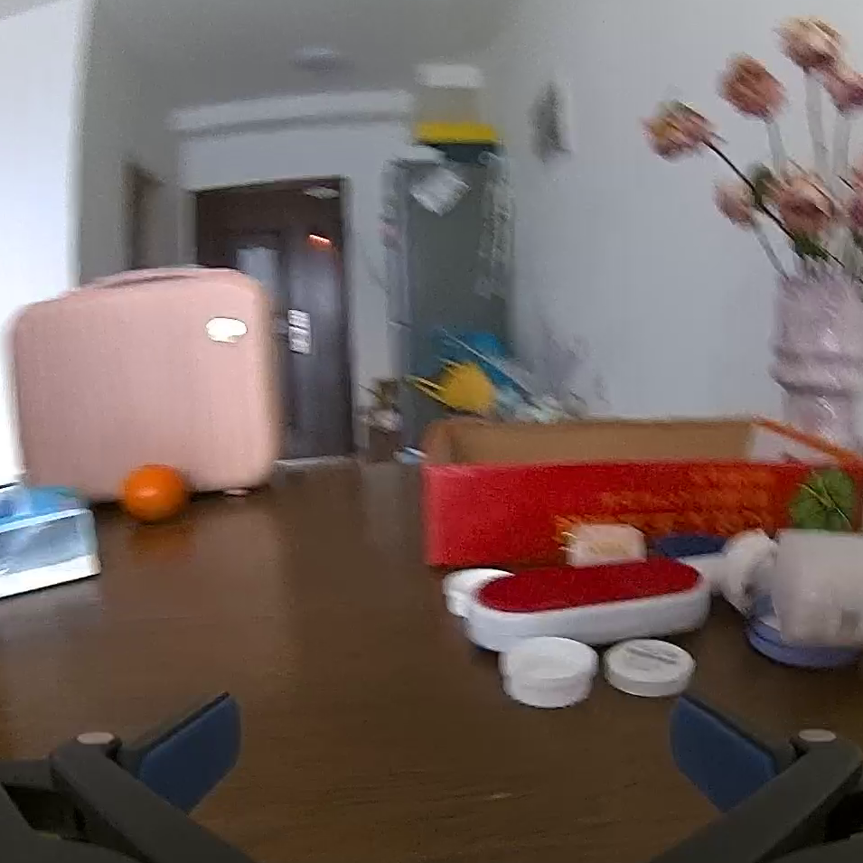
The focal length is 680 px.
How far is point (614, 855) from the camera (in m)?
0.192
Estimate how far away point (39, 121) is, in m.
2.108
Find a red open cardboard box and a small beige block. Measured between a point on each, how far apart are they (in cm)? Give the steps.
Red open cardboard box: pixel (643, 494), depth ~ 43.7 cm
Small beige block: pixel (607, 546), depth ~ 39.1 cm
Difference across the image ~ 4.8 cm
Depth difference = 43.7 - 39.1 = 4.6 cm
Straight-line distance = sqrt(difference across the image**2 + depth difference**2) = sqrt(4.8**2 + 4.6**2) = 6.6 cm
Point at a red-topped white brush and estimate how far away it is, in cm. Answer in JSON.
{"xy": [589, 603], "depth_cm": 32.3}
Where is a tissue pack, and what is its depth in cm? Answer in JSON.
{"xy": [24, 544], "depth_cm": 41.9}
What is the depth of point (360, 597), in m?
0.409
